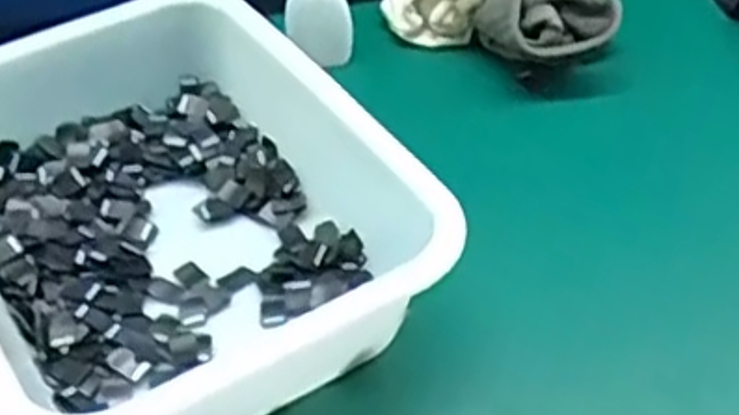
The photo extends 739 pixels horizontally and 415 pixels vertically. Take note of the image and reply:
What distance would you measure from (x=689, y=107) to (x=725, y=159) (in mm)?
37

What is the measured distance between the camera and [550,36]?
0.553 metres

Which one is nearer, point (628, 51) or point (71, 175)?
point (71, 175)

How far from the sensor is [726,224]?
1.645 ft

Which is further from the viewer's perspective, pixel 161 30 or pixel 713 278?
pixel 161 30

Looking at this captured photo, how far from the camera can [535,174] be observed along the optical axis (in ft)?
1.776

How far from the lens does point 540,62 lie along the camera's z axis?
0.576 m

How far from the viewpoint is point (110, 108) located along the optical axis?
55.1cm

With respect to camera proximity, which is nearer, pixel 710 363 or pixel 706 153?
pixel 710 363

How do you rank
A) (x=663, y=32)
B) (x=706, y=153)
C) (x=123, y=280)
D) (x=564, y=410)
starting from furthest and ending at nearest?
(x=663, y=32) → (x=706, y=153) → (x=123, y=280) → (x=564, y=410)

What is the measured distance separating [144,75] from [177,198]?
0.074 meters

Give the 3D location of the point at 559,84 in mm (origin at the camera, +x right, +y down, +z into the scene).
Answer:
(103, -66, 579)

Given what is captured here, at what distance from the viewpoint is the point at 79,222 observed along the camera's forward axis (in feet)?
1.648

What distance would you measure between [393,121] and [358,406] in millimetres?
188

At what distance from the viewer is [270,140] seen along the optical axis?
526mm

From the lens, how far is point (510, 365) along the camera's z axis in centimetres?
44.3

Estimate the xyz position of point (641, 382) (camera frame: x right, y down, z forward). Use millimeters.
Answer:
(112, 72, 435)

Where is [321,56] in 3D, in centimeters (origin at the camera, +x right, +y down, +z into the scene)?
(-2.7, -8.3, 59.5)

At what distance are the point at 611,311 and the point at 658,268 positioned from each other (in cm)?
3.6

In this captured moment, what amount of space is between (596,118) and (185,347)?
0.247 m

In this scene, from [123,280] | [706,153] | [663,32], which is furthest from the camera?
[663,32]

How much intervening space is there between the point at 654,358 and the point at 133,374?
21.6 cm

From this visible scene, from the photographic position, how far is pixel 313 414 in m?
0.423
